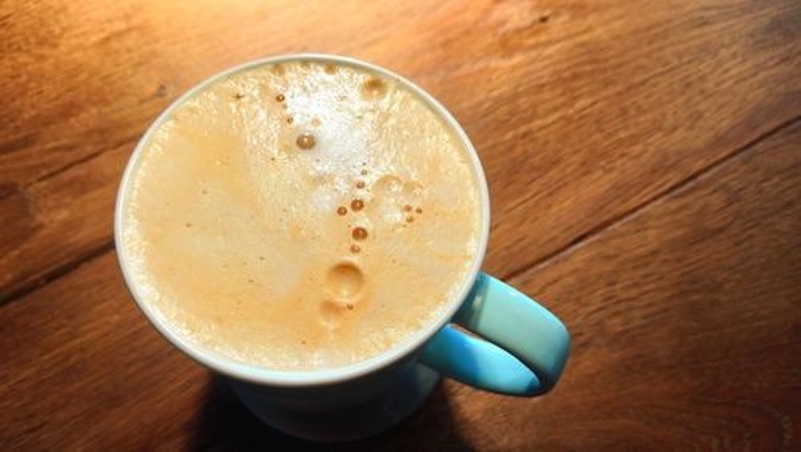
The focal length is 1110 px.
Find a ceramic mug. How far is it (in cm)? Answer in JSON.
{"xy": [406, 366], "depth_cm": 27.8}
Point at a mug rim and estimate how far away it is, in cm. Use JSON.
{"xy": [303, 374], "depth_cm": 25.0}
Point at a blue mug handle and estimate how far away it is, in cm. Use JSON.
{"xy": [505, 343], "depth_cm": 26.1}
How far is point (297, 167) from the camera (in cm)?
27.9
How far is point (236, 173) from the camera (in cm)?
27.6
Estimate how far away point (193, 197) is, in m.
0.27
